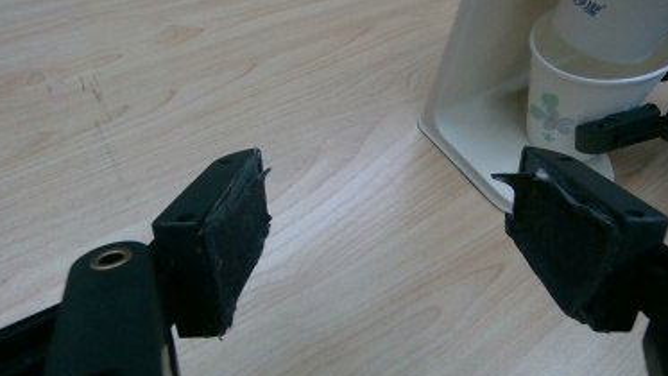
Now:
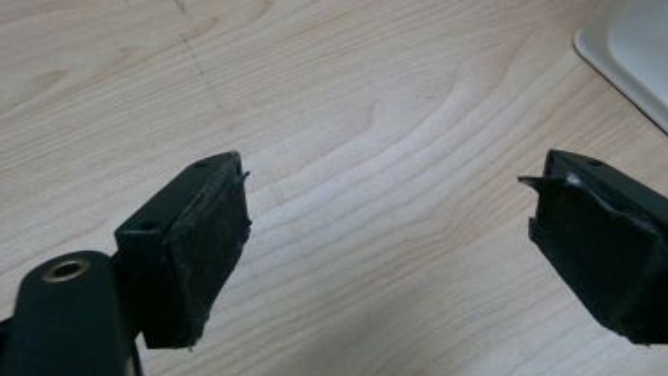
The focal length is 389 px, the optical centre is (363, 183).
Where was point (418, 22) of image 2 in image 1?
[295, 107]
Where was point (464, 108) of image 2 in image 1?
[324, 176]
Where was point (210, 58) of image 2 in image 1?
[117, 139]
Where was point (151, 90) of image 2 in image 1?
[62, 168]
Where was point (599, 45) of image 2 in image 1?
[432, 125]
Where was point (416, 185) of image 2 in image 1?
[276, 240]
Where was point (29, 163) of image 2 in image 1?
out of view
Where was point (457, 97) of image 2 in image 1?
[319, 168]
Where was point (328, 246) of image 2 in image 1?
hidden
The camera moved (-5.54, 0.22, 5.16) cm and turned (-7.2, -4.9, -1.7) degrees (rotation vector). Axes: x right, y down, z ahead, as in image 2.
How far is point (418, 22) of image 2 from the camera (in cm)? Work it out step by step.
In image 1: (295, 107)
Lens distortion: small
Corrected for the turn = (295, 107) rotated by (7.2, 4.9, 1.7) degrees = (330, 54)
Shift in x = 330 - 418 = -88 px
Pixels from centre = 330 - 363 = -33 px
Depth = (focal length * move right - pixels from centre * move ahead) / shift = (389 * (-5.54) - (-33) * 5.16) / (-88) = (-2155.06 - (-170.28)) / (-88) = -1984.78 / (-88) = 22.6 cm
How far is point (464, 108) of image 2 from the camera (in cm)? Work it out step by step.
In image 1: (324, 176)
Lens distortion: small
Corrected for the turn = (324, 176) rotated by (7.2, 4.9, 1.7) degrees = (358, 126)
Shift in x = 358 - 464 = -106 px
Pixels from centre = 358 - 363 = -5 px
Depth = (focal length * move right - pixels from centre * move ahead) / shift = (389 * (-5.54) - (-5) * 5.16) / (-106) = (-2155.06 - (-25.8)) / (-106) = -2129.26 / (-106) = 20.1 cm
